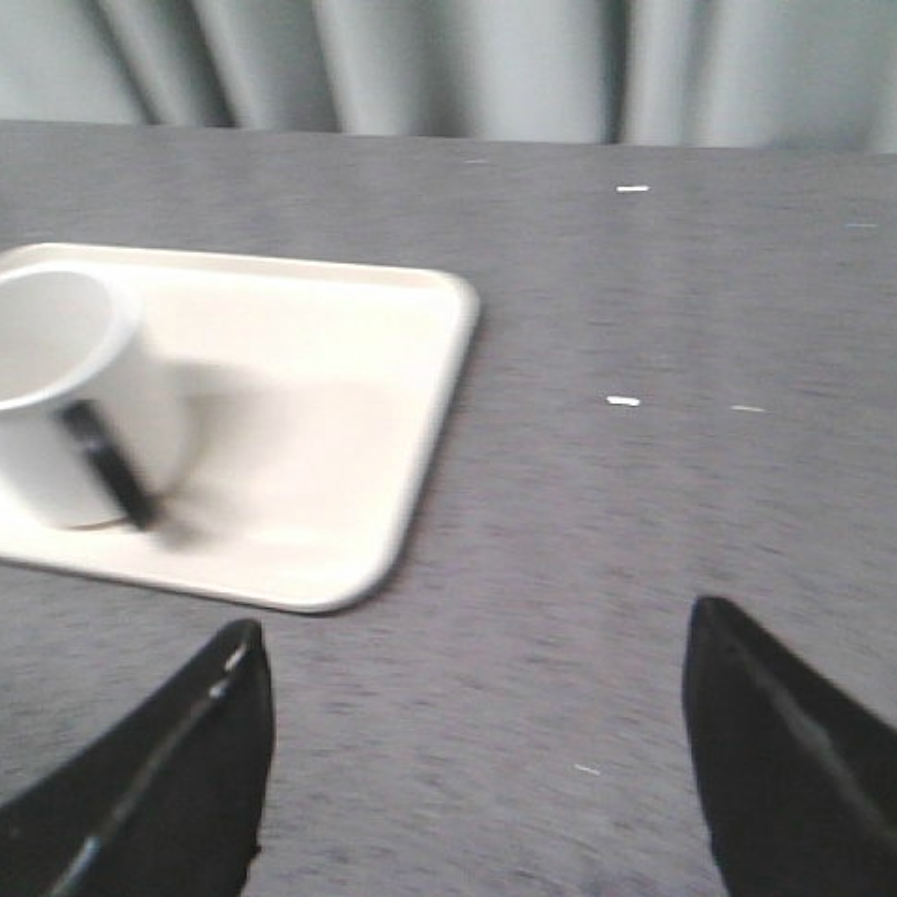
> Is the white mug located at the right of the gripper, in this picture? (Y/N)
N
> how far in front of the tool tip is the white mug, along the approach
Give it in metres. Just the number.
0.310
